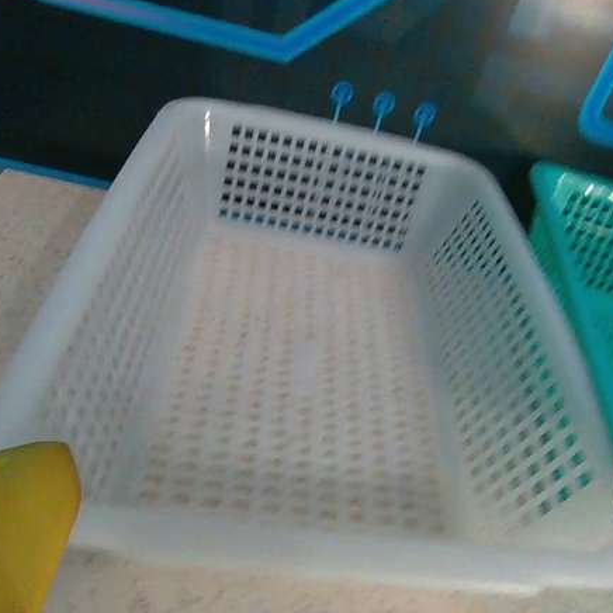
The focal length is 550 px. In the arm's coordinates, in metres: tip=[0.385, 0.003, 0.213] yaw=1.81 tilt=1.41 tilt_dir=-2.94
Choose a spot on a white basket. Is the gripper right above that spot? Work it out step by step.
White basket: pixel (300, 356)
Spot straight below the gripper: below the picture
Gap right in the picture ≈ 0.015 m
Gap up in the picture ≈ 0.215 m
Picture right, in the arm's axes = (cos(yaw), sin(yaw)) = (cos(1.81), sin(1.81)) = (-0.237, 0.972)
Picture up, in the arm's axes = (-sin(yaw), cos(yaw)) = (-0.972, -0.237)
Move = gap right * picture right + gap up * picture up = 0.015 * (-0.237, 0.972) + 0.215 * (-0.972, -0.237) = (-0.213, -0.036) m
Target = tip + move = (0.385, 0.003) + (-0.213, -0.036) = (0.172, -0.033) m
Length of the move = sqrt((-0.213)^2 + (-0.036)^2) = 0.216 m
Lined up (within 0.02 m)? 0.216 >= 0.02, so no
